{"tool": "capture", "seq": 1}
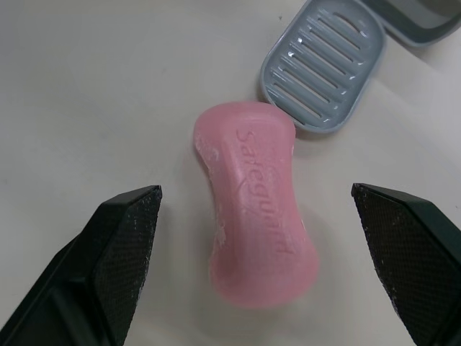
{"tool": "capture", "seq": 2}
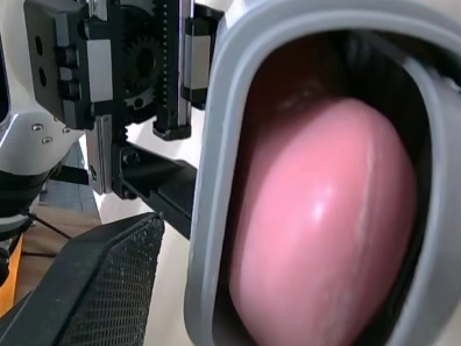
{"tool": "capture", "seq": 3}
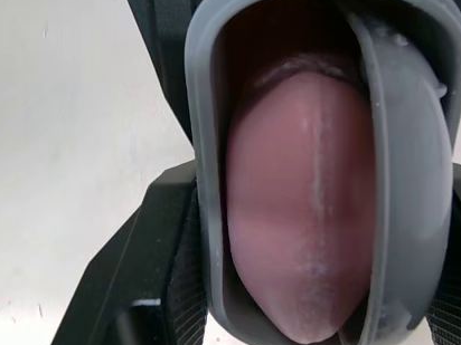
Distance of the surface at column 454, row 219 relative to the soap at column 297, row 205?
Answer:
around 0.028 m
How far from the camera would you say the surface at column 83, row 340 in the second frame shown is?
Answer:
around 0.063 m
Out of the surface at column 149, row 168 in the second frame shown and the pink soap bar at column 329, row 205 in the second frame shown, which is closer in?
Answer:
the pink soap bar at column 329, row 205 in the second frame shown
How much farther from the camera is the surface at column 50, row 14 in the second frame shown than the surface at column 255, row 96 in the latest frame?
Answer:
0.076 m
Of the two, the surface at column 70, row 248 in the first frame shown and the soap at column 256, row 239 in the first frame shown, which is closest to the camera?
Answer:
the surface at column 70, row 248 in the first frame shown
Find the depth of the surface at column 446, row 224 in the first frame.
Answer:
around 0.065 m
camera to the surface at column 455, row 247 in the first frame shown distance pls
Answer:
around 0.059 m
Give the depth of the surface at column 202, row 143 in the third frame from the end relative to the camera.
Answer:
around 0.125 m
